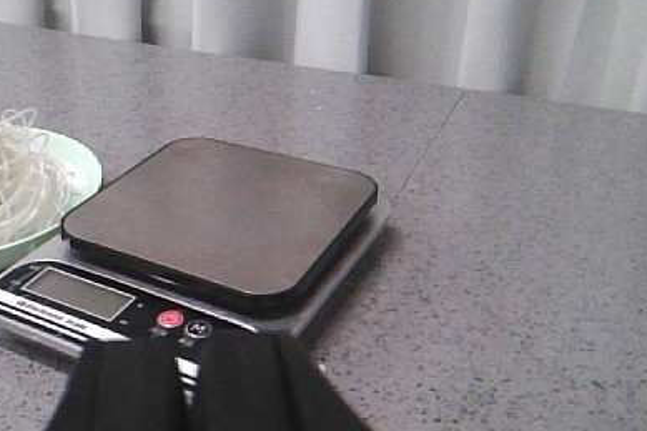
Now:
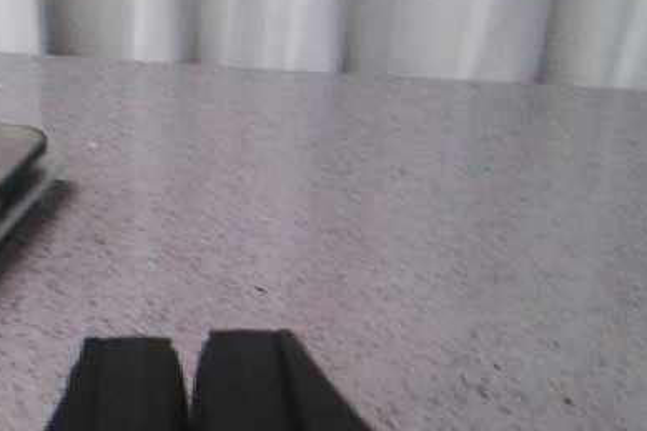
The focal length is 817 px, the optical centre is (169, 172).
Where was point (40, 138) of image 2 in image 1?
[373, 188]
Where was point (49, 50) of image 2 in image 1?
[366, 69]
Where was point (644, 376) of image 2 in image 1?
out of view
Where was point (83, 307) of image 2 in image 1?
[412, 371]
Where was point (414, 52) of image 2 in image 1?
out of view
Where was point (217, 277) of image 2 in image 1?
[548, 360]
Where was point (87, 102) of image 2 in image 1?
[408, 134]
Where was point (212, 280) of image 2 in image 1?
[543, 363]
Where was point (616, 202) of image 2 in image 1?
out of view
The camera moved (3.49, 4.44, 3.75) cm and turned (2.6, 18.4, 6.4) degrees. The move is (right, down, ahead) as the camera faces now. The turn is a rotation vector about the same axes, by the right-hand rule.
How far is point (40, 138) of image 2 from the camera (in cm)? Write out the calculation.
Match in image 1: (373, 188)
Lens distortion: small
Corrected for the turn = (373, 188) rotated by (-2.6, -18.4, -6.4) degrees = (110, 217)
Parallax in y = 217 - 138 = 79 px
Pixels from centre = 217 - 172 = 45 px
Depth = (focal length * move down - pixels from centre * move ahead) / parallax = (817 * 4.44 - 45 * 3.75) / 79 = (3627.48 - 168.75) / 79 = 3458.73 / 79 = 43.8 cm
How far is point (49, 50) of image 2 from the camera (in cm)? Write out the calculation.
Match in image 1: (366, 69)
Lens distortion: small
Corrected for the turn = (366, 69) rotated by (-2.6, -18.4, -6.4) degrees = (90, 102)
Parallax in y = 102 - 50 = 52 px
Pixels from centre = 102 - 172 = -70 px
Depth = (focal length * move down - pixels from centre * move ahead) / parallax = (817 * 4.44 - (-70) * 3.75) / 52 = (3627.48 - (-262.5)) / 52 = 3889.98 / 52 = 74.8 cm
